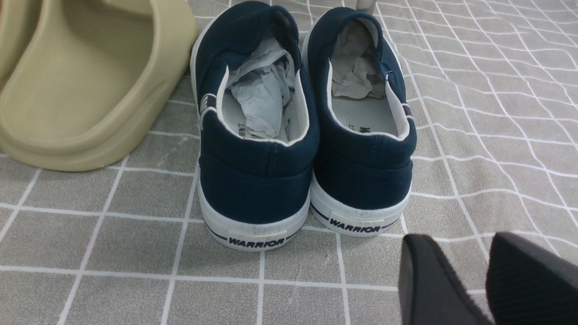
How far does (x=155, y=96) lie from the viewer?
1.030 feet

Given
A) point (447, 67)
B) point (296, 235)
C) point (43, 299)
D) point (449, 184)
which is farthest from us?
point (447, 67)

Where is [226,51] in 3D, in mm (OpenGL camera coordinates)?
(-44, 81, -288)

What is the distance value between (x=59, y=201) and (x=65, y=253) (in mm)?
40

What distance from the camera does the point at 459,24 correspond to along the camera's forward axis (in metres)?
0.54

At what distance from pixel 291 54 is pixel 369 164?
0.11 meters

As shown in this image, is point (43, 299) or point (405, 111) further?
point (405, 111)

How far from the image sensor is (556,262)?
0.324 ft

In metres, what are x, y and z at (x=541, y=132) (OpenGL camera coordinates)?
(0.238, 0.032, -0.389)

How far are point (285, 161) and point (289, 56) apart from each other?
11.6cm

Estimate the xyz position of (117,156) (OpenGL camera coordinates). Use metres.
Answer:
(-0.118, 0.007, -0.282)

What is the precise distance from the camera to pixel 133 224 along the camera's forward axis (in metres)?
0.25

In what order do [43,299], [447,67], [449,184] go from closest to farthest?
[43,299] < [449,184] < [447,67]

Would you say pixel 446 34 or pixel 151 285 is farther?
pixel 446 34

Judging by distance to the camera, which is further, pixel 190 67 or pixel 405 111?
pixel 190 67

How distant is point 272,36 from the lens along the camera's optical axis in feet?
0.96

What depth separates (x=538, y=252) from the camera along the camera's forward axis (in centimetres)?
10.3

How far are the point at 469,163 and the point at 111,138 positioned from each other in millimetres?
277

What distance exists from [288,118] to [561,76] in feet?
1.24

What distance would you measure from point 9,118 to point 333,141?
0.683ft

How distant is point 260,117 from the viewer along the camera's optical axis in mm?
295

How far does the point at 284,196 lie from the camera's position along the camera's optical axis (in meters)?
0.22

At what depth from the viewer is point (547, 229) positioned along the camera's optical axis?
300mm
